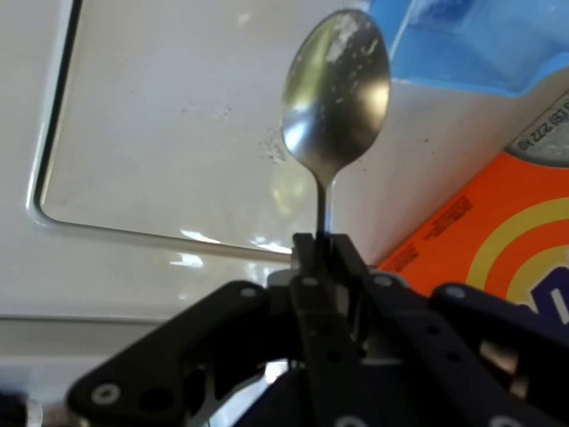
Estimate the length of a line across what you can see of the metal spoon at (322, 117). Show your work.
Physical size ~ 3.4 cm
Edge pixels: (283, 103), (376, 136)
Apparent size = sqrt((376 - 283)**2 + (136 - 103)**2) = 99 px
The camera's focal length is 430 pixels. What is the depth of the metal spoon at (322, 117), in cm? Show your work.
Depth = focal length * physical size / apparent size = 430 * 3.4 / 99 = 14.8 cm
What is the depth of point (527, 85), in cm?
19.0
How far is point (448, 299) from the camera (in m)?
0.118
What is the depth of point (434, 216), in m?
0.331
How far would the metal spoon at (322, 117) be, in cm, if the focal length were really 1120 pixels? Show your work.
Depth = focal length * physical size / apparent size = 1120 * 3.4 / 99 = 38.5 cm
